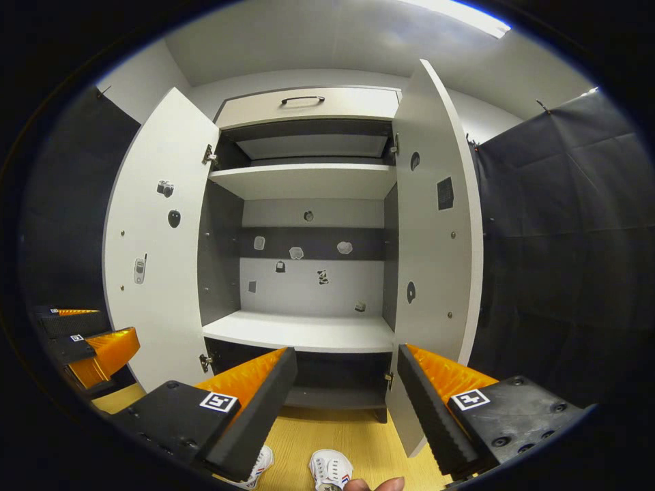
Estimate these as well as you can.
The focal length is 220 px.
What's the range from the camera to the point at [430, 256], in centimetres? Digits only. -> 27.0
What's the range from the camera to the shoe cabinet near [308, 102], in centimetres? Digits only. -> 45.6
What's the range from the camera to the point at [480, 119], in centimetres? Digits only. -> 102.9
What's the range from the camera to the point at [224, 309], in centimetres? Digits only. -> 60.0
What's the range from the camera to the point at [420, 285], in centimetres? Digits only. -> 29.8
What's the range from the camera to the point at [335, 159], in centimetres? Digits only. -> 72.5
